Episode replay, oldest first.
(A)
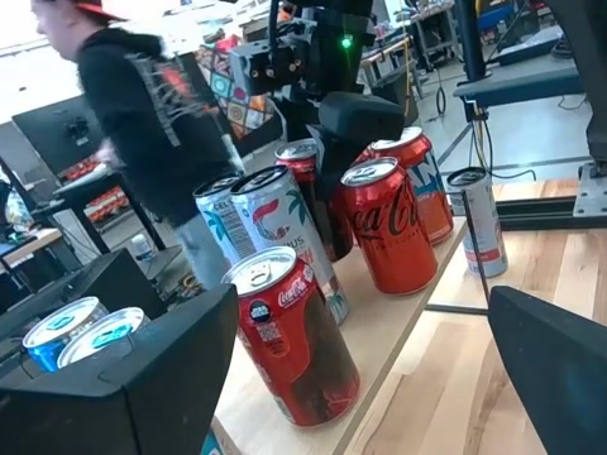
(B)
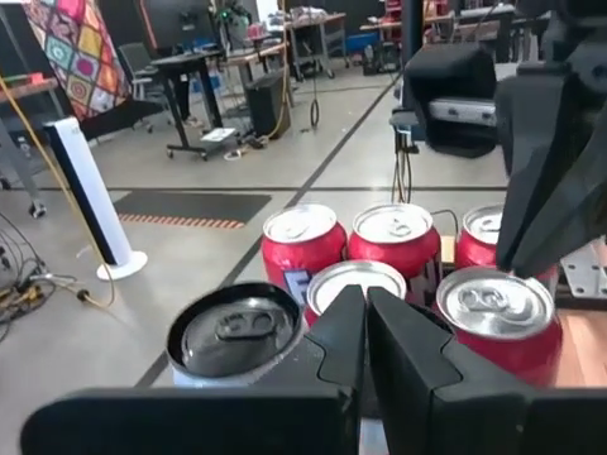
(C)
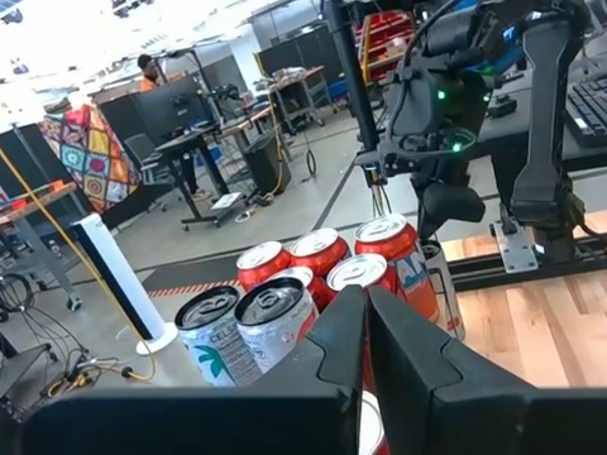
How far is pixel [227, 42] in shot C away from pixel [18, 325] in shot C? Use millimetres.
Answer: 4015 mm
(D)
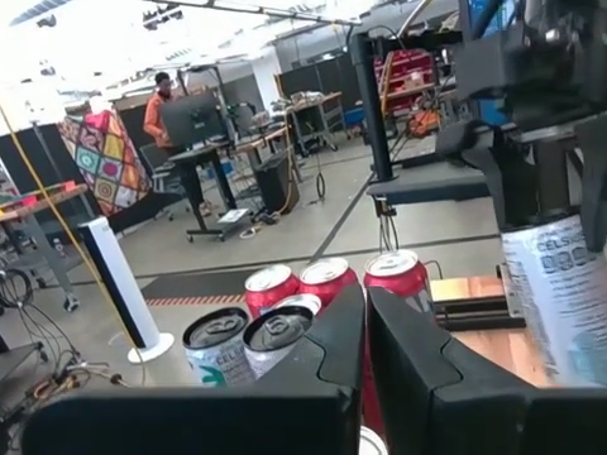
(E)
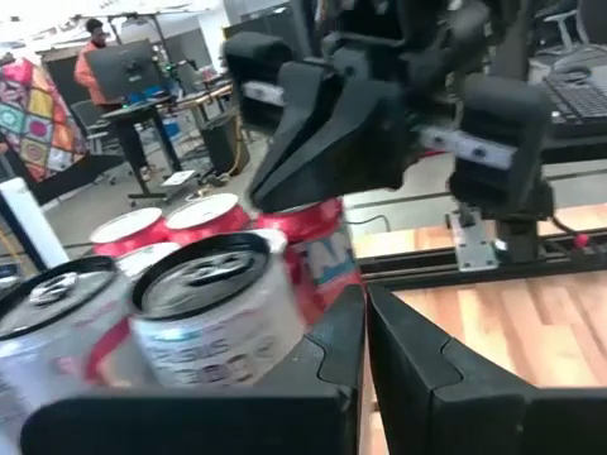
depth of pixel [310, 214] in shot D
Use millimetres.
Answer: 4280 mm
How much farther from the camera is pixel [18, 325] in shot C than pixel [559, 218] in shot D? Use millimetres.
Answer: 3289 mm
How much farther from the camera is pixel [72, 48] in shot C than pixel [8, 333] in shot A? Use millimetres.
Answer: 2732 mm
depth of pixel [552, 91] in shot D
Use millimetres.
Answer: 250 mm
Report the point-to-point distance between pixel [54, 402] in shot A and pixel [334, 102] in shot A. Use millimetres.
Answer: 288 mm
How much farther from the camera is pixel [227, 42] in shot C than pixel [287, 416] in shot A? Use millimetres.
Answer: 5148 mm
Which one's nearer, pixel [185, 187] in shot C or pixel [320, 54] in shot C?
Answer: Pixel [185, 187] in shot C
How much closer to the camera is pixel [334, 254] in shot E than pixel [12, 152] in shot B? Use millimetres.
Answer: 3118 mm
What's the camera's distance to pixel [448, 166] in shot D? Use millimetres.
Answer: 1124 mm
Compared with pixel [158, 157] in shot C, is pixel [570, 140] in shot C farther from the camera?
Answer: No
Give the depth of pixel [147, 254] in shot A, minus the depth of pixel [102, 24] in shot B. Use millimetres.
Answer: -1301 mm
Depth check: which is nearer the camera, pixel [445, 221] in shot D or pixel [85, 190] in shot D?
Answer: Pixel [445, 221] in shot D
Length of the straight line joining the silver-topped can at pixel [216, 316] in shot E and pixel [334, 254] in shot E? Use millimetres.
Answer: 160 mm
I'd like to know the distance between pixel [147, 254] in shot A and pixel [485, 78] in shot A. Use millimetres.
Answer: 3183 mm
